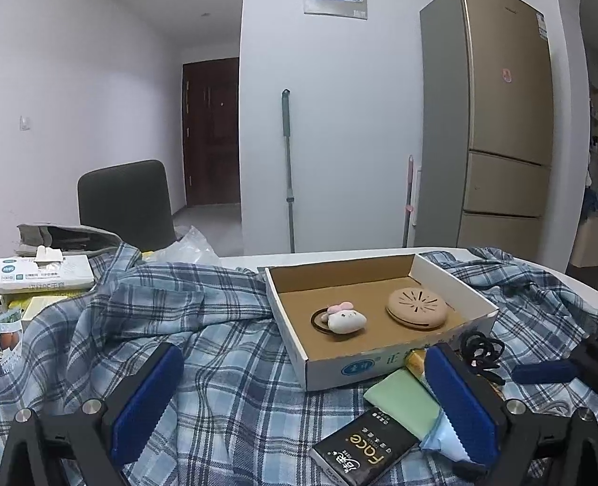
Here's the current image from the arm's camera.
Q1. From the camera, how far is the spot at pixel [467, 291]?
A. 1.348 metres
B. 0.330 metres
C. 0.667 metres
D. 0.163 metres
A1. B

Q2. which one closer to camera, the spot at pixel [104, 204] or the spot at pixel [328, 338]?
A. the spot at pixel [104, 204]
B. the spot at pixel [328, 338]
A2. B

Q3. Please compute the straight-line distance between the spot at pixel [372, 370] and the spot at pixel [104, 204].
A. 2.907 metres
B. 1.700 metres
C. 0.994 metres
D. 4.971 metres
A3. C

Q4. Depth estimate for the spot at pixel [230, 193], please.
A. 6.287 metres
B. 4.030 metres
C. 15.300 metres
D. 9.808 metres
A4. B

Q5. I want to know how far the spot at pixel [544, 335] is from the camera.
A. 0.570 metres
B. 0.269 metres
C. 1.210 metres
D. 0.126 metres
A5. B

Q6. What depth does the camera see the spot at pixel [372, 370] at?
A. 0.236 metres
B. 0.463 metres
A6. A

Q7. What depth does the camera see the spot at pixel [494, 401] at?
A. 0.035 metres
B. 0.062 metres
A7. B

